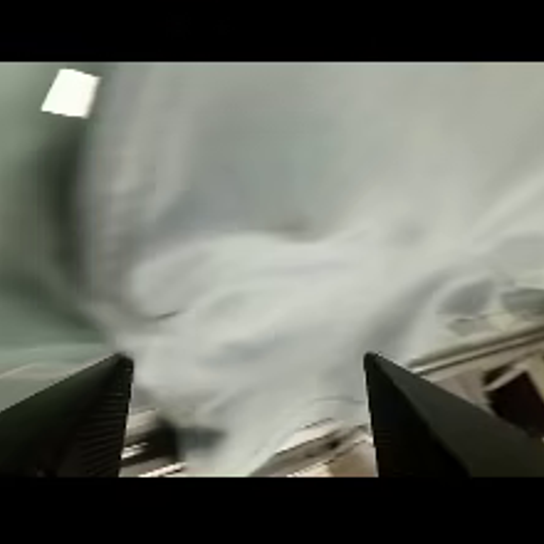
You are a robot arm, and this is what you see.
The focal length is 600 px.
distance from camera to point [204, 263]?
17.4 centimeters
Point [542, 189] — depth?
24.4 centimeters
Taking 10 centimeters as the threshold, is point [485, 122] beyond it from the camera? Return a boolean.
true
